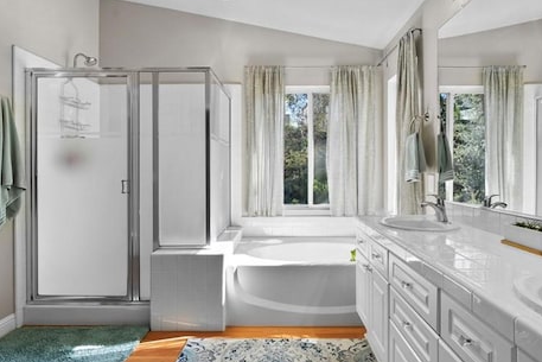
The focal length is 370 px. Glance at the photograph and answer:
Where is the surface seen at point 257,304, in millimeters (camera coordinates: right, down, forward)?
(-91, 892, 2727)

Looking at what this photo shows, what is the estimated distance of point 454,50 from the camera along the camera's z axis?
2.15m

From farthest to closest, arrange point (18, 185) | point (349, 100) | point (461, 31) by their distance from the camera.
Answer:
point (349, 100) > point (18, 185) > point (461, 31)

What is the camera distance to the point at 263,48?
371 cm

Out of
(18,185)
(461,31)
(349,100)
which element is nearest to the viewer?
(461,31)

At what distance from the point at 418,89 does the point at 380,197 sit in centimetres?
130

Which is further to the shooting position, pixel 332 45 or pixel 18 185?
pixel 332 45

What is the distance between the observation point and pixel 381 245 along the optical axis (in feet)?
6.06

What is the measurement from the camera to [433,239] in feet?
5.34

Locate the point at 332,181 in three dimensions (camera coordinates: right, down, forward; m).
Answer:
(0.62, 0.00, 3.74)

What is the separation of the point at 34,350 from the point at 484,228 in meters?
2.72

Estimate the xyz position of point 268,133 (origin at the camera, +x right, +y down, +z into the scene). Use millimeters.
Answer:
(-19, -470, 3698)

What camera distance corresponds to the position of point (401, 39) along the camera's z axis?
9.65 feet

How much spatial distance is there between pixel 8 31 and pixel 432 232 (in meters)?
2.97

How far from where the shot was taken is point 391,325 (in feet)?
5.56

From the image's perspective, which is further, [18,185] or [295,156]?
[295,156]

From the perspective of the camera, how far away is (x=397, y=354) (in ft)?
5.34

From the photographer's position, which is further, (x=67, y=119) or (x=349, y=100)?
(x=349, y=100)

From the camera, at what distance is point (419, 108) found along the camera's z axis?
270 centimetres

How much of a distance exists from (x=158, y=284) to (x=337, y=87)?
2.43 m

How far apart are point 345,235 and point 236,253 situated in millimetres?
1156

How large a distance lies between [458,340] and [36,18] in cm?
338

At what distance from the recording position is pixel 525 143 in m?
1.57
